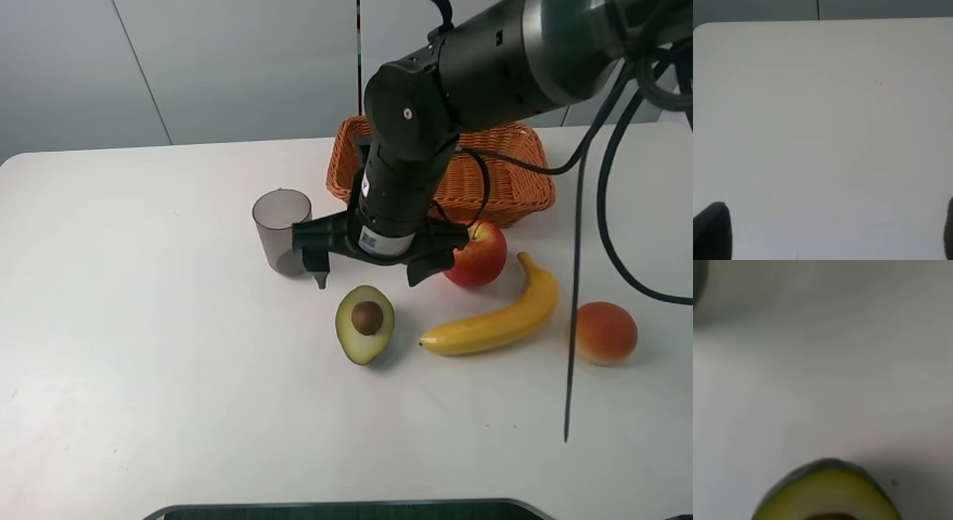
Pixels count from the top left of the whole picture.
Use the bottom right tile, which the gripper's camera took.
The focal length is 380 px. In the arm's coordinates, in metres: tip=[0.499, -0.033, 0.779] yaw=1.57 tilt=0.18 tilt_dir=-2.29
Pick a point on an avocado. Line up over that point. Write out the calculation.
Avocado: pixel (822, 493)
Spot straight below the gripper: (826, 482)
Error right in the picture ≈ -0.001 m
Error up in the picture ≈ -0.004 m
Picture right, in the arm's axes = (cos(yaw), sin(yaw)) = (cos(1.57), sin(1.57)) = (0.001, 1.000)
Picture up, in the arm's axes = (-sin(yaw), cos(yaw)) = (-1.000, 0.001)
Move = error right × picture right + error up × picture up = -0.001 × (0.001, 1.000) + (-0.004) × (-1.000, 0.001) = (0.004, -0.001) m
Target = tip + move = (0.499, -0.033) + (0.004, -0.001) = (0.503, -0.034) m
Length of the move = √(0.004² + (-0.001)²) = 0.004 m
Lined up before moving (within 0.02 m)? 0.004 < 0.02, so yes
